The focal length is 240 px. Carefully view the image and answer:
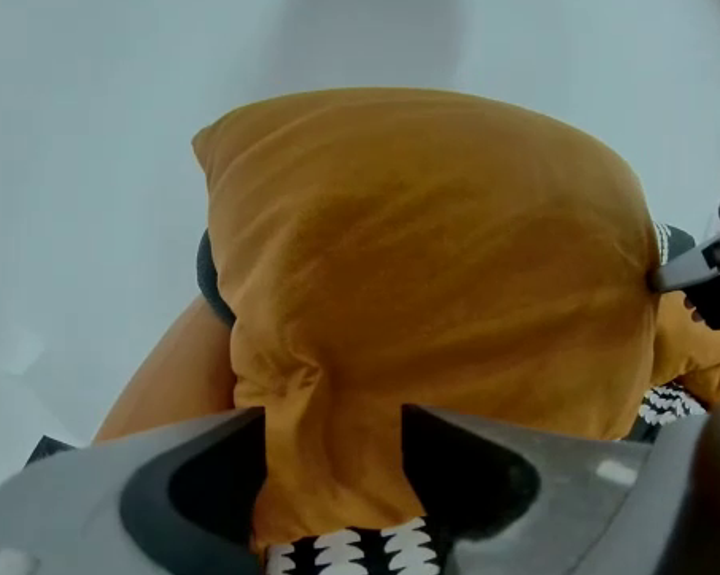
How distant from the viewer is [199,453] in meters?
0.05

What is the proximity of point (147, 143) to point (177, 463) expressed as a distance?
1.140 feet

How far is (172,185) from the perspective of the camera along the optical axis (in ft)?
0.76

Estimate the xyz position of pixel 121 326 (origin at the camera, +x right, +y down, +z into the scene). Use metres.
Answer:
(-0.395, 0.067, 0.286)

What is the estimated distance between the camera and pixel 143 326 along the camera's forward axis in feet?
0.97

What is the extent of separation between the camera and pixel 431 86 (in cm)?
24.5

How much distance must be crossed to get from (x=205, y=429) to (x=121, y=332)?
0.42m

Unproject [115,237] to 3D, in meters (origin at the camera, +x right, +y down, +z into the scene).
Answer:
(-0.342, -0.072, 0.234)

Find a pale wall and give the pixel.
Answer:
(62, 119)

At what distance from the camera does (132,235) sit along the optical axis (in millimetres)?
241

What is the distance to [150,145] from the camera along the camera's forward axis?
0.662ft

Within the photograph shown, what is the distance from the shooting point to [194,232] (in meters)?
0.26

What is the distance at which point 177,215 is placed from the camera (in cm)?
24.7

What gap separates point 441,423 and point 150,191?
0.37 metres

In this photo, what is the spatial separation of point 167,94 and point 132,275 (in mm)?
254
